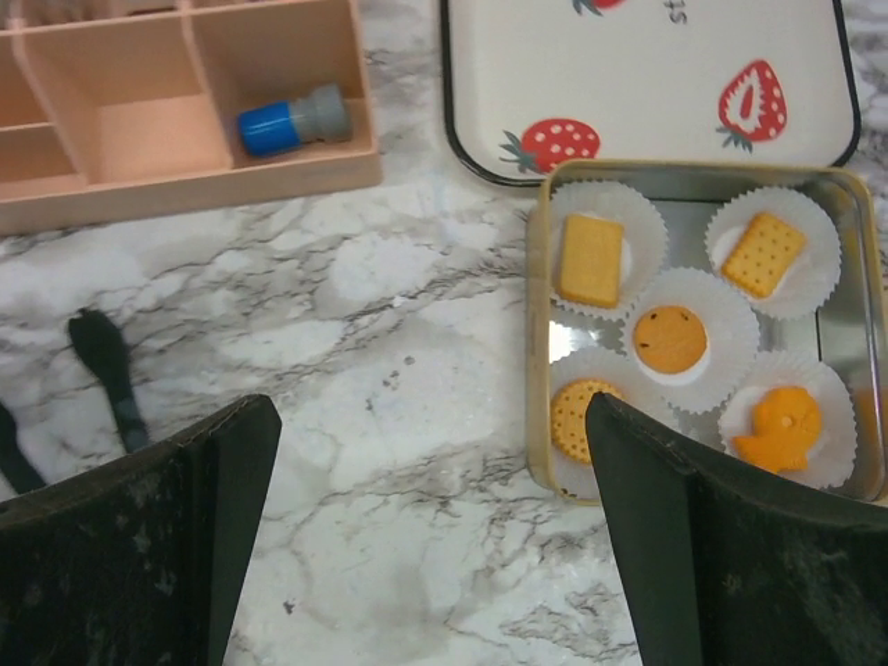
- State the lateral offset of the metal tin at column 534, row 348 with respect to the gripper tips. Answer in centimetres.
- right by 5.4 cm
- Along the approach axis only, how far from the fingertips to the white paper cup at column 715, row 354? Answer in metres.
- around 0.121 m
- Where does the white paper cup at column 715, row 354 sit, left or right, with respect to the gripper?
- right
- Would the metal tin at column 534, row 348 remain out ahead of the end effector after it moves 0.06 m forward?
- yes
